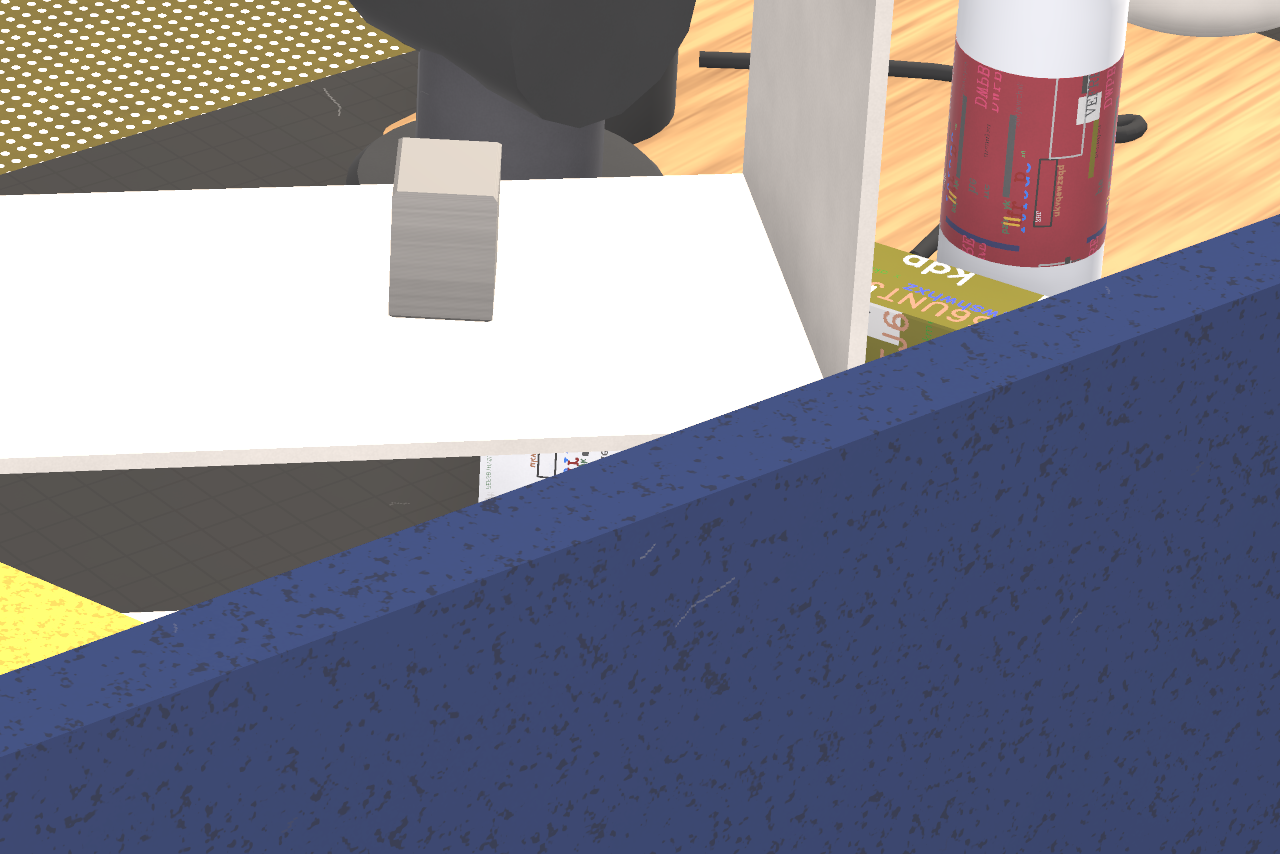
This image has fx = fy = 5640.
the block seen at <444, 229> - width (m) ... 0.03
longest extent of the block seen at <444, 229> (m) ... 0.06
